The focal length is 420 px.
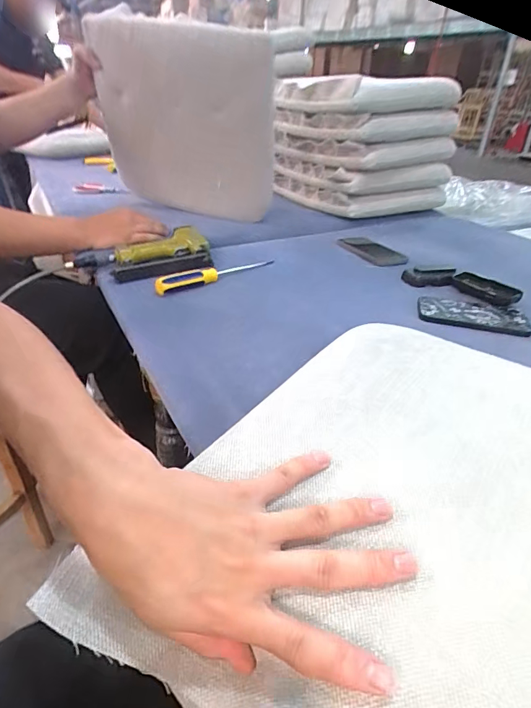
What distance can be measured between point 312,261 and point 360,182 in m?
0.307

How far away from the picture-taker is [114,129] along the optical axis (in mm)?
1123

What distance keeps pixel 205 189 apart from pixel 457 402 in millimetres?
1073

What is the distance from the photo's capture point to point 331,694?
0.708 ft

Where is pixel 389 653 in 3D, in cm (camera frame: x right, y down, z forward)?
(6.5, 15.7, 22.1)

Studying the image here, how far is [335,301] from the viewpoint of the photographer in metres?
0.688

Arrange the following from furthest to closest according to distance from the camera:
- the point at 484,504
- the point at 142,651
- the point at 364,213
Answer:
the point at 364,213 → the point at 484,504 → the point at 142,651

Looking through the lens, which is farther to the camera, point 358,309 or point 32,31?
point 32,31

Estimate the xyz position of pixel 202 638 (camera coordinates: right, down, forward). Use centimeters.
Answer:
(-3.6, 16.0, 23.7)

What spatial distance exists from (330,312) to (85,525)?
50.0cm

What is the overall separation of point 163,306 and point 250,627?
0.506 m

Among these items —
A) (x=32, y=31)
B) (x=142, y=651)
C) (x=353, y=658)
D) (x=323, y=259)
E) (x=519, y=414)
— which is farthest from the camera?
(x=32, y=31)

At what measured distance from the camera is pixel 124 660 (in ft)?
0.816

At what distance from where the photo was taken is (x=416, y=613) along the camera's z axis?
23.5 centimetres

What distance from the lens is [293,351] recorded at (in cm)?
56.0

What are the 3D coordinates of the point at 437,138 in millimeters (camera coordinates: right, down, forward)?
(435, -546, 1068)

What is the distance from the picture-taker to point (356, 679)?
0.205 m

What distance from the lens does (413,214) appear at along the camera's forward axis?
1125 millimetres

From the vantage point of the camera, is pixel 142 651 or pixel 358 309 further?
pixel 358 309

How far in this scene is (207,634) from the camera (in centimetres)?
23.5

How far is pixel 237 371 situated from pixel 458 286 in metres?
0.442

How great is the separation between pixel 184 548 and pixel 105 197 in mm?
1250

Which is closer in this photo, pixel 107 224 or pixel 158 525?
pixel 158 525
